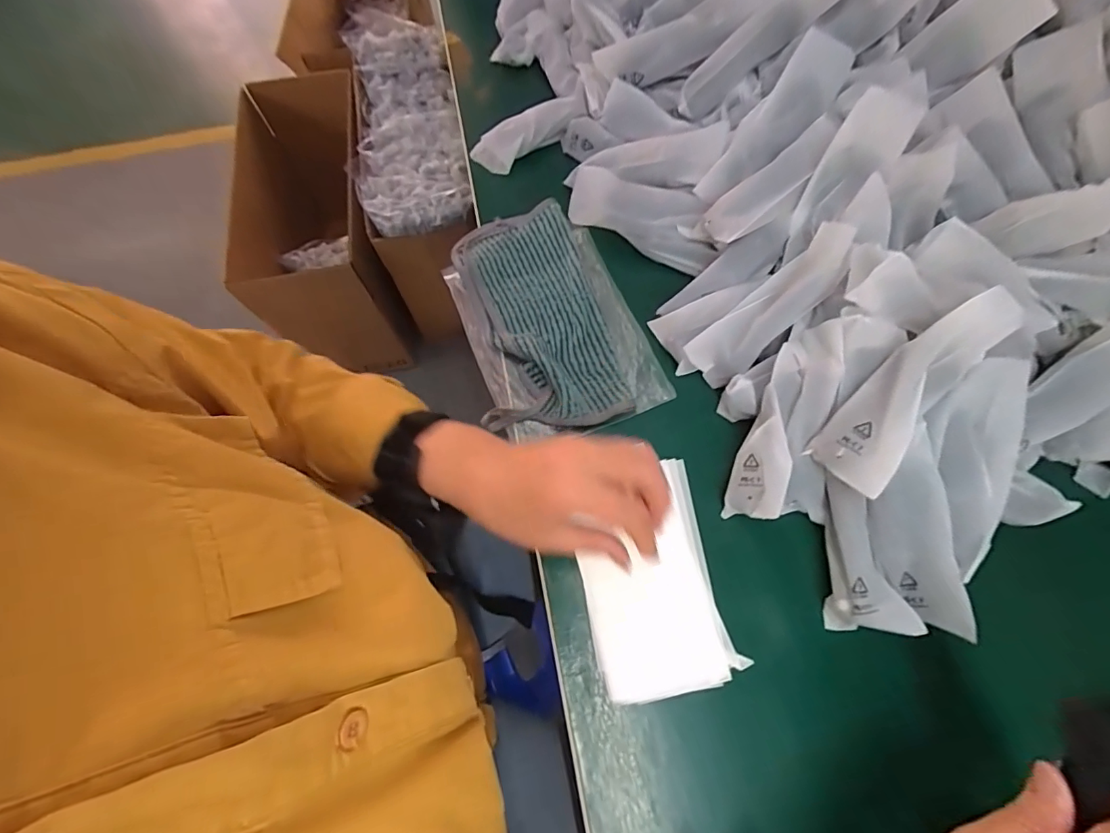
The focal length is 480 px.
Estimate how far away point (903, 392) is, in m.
0.309
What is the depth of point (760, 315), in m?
0.380
